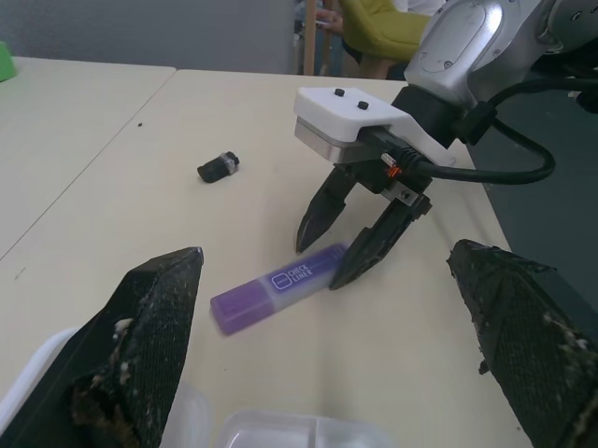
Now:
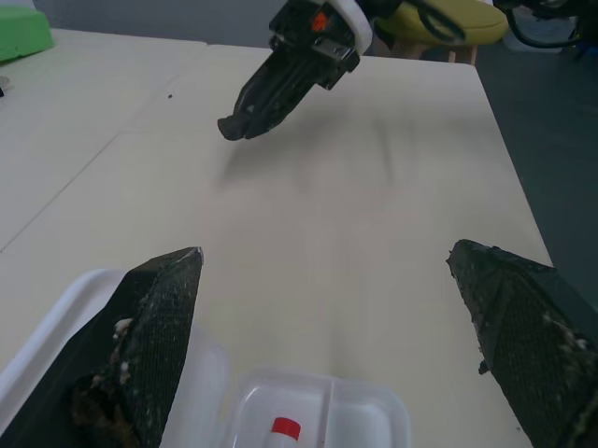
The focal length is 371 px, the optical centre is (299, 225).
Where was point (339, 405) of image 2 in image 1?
[326, 445]
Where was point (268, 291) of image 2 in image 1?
[249, 328]
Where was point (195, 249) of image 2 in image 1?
on the gripper
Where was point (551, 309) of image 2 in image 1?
on the gripper
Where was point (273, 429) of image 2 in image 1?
out of view
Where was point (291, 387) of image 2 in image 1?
[277, 429]
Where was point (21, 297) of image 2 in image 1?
out of view
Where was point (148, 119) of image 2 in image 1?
[118, 149]
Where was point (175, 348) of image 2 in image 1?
on the gripper
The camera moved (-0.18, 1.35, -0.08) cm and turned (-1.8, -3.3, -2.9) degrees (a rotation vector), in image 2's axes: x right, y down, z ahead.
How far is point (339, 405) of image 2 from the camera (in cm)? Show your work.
Match in image 1: (326, 445)
Lens distortion: small
Without the rotation = (326, 445) rotated by (1.8, 3.3, 2.9) degrees = (336, 432)
Shift in y = 432 − 405 = 27 px
Pixels from centre = 432 − 225 = 207 px
Depth = (focal length × move down − pixels from centre × move ahead) ÷ shift = (371 × 1.35 − 207 × (-0.08)) ÷ 27 = (500.85 − (-16.56)) ÷ 27 = 517.41 ÷ 27 = 19.2 cm
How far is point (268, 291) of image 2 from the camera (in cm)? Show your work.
Match in image 1: (249, 328)
Lens distortion: small
Without the rotation = (249, 328) rotated by (1.8, 3.3, 2.9) degrees = (266, 313)
Shift in y = 313 − 291 = 22 px
Pixels from centre = 313 − 225 = 88 px
Depth = (focal length × move down − pixels from centre × move ahead) ÷ shift = (371 × 1.35 − 88 × (-0.08)) ÷ 22 = (500.85 − (-7.04)) ÷ 22 = 507.89 ÷ 22 = 23.1 cm
